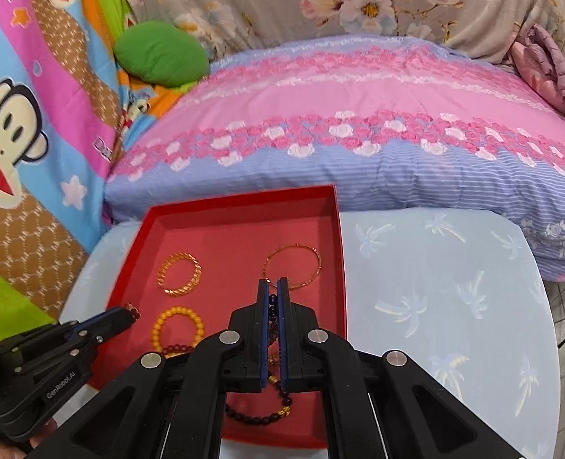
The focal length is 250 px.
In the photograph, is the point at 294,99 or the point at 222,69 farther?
the point at 222,69

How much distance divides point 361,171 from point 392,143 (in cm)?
7.2

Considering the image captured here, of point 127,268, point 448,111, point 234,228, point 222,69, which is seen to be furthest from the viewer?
point 222,69

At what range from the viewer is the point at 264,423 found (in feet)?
0.529

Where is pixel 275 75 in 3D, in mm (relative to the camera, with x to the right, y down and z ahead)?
(-15, -414, 591)

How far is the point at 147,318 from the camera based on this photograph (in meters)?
0.251

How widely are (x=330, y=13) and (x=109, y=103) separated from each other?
0.809m

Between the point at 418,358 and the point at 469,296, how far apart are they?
84mm

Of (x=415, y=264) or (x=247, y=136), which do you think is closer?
(x=415, y=264)

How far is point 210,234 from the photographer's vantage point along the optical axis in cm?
31.5

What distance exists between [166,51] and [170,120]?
0.314 m

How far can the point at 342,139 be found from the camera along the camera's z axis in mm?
340

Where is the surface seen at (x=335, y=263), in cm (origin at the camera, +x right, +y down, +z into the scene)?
(5.3, 3.3, 24.4)

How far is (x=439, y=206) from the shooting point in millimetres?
283

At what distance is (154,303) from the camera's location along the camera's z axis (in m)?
0.262

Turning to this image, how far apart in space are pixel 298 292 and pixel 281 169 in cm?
16.0

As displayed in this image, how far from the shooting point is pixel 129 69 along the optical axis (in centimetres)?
54.5

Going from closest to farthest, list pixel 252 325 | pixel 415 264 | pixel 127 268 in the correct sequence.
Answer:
pixel 252 325
pixel 415 264
pixel 127 268

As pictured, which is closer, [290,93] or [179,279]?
[179,279]

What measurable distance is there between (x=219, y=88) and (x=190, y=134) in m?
0.273

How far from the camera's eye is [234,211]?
11.77 inches

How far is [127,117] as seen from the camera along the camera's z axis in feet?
1.651

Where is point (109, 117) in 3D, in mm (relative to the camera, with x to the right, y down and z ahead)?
(-393, -255, 434)
